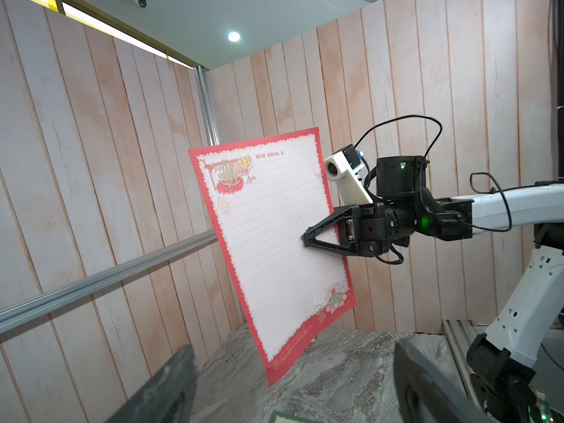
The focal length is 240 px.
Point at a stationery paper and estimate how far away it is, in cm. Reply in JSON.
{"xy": [262, 179], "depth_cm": 25.6}
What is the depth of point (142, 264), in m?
0.605
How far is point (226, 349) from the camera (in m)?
0.808
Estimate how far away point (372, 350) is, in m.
0.676
